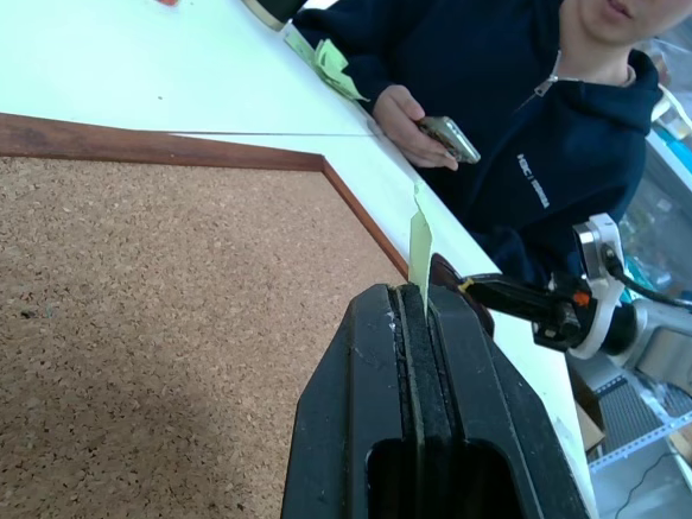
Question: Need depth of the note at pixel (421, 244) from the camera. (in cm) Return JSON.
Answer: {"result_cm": 10.4}

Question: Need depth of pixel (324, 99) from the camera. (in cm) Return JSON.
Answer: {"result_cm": 55.9}

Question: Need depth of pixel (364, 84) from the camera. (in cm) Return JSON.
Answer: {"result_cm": 68.4}

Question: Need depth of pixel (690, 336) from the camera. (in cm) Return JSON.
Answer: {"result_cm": 35.7}

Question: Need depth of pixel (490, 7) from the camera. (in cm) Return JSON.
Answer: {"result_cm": 67.6}

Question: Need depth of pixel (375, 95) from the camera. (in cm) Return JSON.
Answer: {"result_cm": 68.2}

